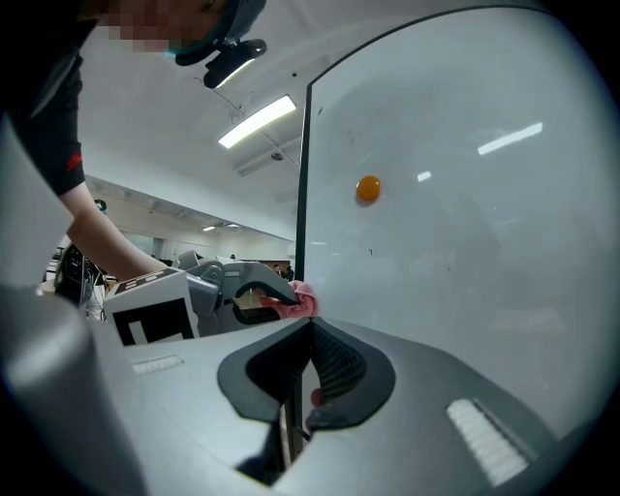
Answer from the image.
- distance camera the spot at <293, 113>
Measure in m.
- I'd estimate 1.730 metres.
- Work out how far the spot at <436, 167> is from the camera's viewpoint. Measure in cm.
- 11.0 centimetres.
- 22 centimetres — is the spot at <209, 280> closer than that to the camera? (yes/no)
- yes
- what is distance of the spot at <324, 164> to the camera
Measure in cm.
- Maybe 22.5 centimetres.
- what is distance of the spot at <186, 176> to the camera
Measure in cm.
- It's 200.6 centimetres away.
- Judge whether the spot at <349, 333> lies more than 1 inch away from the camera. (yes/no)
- yes
